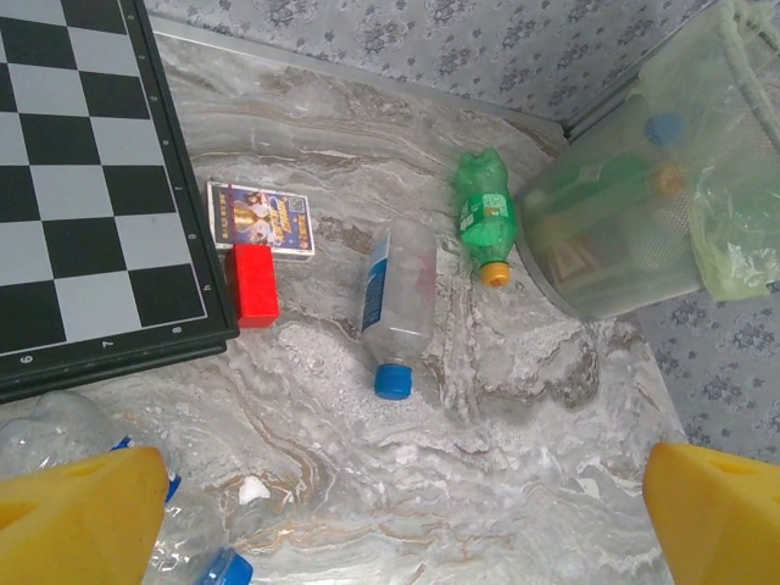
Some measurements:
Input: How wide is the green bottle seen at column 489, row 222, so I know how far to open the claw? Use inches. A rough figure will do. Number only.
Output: 2
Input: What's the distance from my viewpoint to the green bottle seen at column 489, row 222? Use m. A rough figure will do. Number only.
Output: 0.51
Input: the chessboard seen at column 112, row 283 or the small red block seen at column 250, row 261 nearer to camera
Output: chessboard
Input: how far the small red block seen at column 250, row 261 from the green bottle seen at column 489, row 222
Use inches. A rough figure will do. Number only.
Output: 10
